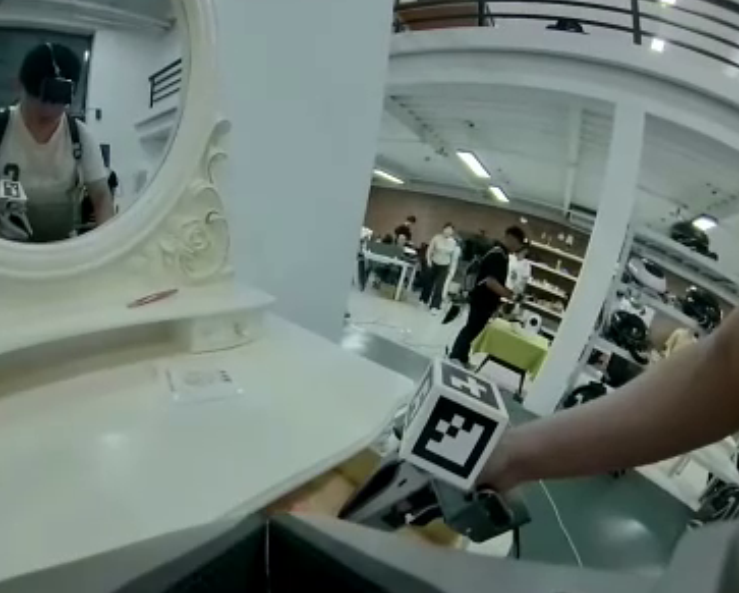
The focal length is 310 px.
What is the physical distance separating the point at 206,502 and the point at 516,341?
3.286 metres

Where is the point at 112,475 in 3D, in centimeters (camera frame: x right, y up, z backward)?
(-23.8, -17.0, -19.2)

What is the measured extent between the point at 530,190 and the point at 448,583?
618.9 centimetres

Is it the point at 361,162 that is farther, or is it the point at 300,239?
the point at 361,162

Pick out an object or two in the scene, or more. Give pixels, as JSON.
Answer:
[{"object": "oval mirror", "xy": [45, 74]}]

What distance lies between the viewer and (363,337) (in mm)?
3345

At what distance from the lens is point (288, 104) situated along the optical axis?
25.84 inches

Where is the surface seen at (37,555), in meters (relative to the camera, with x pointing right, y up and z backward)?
(-0.239, -0.194, -0.087)

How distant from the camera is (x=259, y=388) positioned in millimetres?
421

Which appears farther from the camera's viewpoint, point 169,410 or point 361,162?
point 361,162

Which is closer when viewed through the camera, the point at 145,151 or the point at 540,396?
the point at 145,151

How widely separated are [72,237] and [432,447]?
552mm

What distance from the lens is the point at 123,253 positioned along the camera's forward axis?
39.9 centimetres

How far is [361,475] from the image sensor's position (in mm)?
454

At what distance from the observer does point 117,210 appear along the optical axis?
39.7 centimetres

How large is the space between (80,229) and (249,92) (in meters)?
0.423

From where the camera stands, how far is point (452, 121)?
3.904m

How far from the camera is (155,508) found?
18.3 cm
